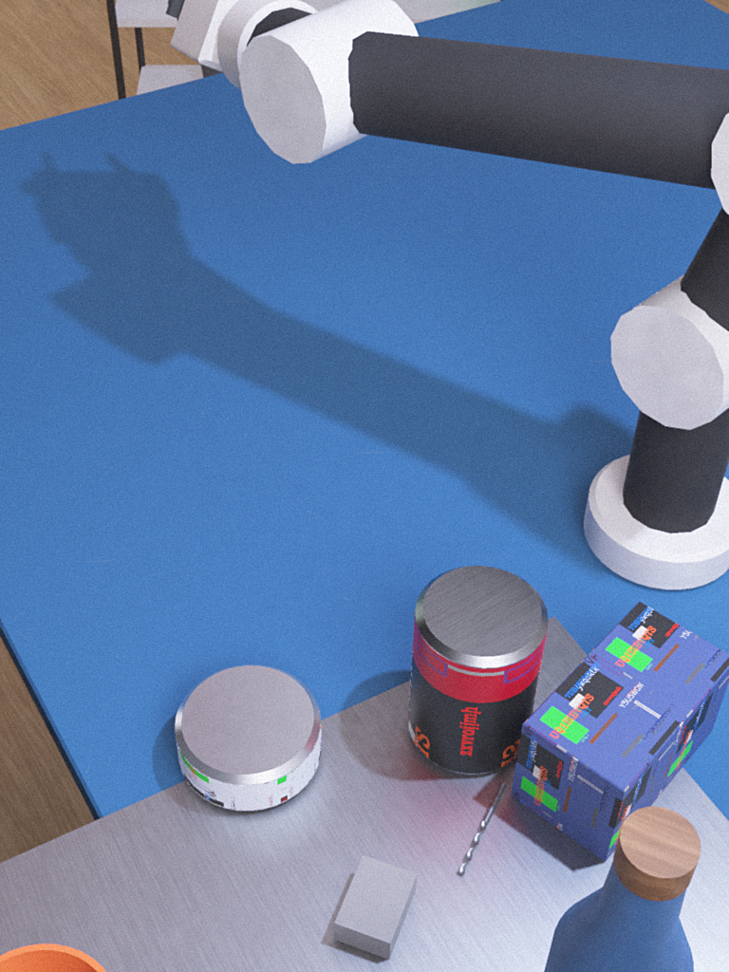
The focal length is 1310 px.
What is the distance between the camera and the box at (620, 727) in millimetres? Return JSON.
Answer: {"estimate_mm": 716}
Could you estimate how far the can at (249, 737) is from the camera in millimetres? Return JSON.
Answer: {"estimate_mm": 752}
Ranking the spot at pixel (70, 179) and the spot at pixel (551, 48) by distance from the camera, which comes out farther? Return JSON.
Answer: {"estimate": "spot at pixel (551, 48)"}
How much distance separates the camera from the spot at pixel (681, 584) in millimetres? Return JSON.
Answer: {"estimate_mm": 877}
